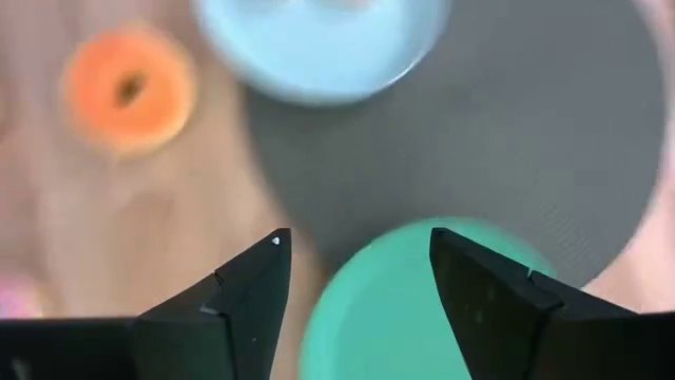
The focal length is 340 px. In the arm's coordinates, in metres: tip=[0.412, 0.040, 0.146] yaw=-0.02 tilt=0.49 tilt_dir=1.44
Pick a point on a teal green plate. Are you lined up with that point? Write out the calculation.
Teal green plate: at (406, 306)
Where the gripper would land: (339, 239)
Error right in the image ~ 0.051 m
Error up in the image ~ -0.051 m
Image right, in the arm's axes = (cos(yaw), sin(yaw)) = (cos(-0.02), sin(-0.02)) = (1.000, -0.020)
Image up, in the arm's axes = (-sin(yaw), cos(yaw)) = (0.020, 1.000)
Move = error right * image right + error up * image up = 0.051 * (1.000, -0.020) + (-0.051) * (0.020, 1.000) = (0.050, -0.052) m
Goal = tip + move = (0.412, 0.040) + (0.050, -0.052) = (0.462, -0.012) m
Length of the move = sqrt(0.050**2 + (-0.052)**2) = 0.072 m
Lined up (within 0.02 m)? 0.072 >= 0.02, so no
